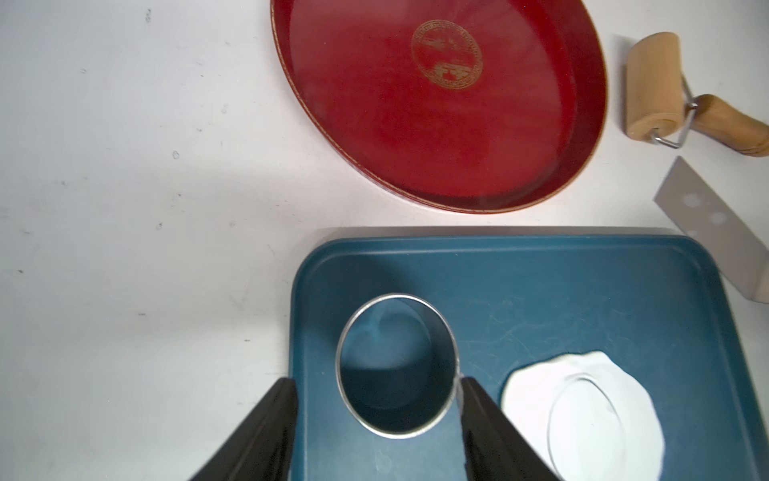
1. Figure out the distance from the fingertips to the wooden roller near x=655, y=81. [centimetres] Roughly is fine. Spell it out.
Thirty-six centimetres.
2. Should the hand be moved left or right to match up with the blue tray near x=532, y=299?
Right.
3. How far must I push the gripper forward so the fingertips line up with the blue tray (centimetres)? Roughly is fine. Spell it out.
Eleven centimetres.
